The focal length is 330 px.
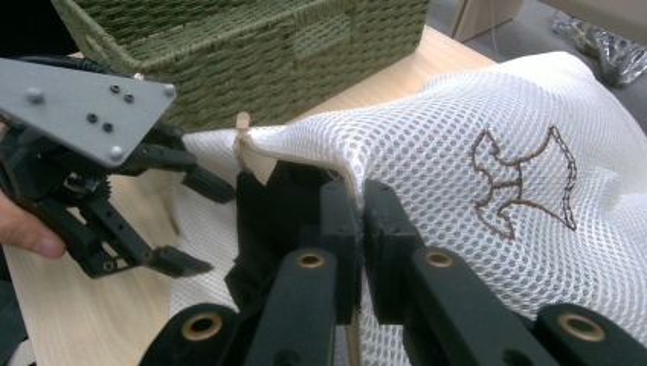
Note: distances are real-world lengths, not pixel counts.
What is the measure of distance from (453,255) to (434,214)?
0.244 feet

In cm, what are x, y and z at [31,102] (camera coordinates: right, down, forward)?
(-12.1, -3.3, 13.7)

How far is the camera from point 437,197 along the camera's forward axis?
0.143 m

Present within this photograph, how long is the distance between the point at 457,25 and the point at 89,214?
5.879 feet

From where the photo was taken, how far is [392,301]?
0.077 meters

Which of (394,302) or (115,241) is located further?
(115,241)

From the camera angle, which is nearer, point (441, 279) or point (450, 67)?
point (441, 279)

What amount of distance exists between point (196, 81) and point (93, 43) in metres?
0.142

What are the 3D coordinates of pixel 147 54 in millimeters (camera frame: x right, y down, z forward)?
(-233, -170, 436)

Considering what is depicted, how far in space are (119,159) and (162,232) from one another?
0.497 ft

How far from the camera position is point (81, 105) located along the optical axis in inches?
5.88

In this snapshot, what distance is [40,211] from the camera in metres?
0.182

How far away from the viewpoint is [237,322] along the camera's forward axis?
0.191 ft

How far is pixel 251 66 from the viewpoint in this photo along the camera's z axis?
0.300 m

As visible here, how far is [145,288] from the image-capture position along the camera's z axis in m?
0.261

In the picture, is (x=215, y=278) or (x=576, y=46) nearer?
(x=215, y=278)

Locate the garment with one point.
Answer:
(267, 206)

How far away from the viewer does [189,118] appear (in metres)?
0.290
